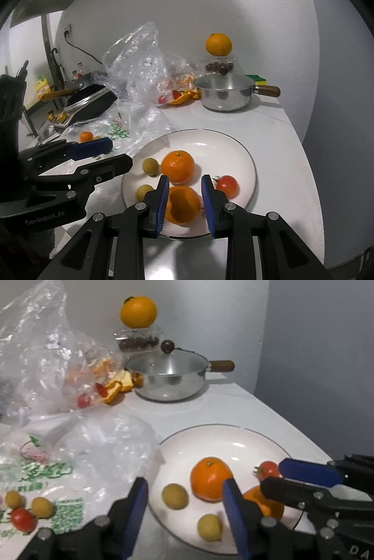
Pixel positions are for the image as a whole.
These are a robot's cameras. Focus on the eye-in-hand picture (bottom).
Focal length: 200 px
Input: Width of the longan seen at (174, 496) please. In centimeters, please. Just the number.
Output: 2.7
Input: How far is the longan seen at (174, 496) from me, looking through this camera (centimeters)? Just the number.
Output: 18.9
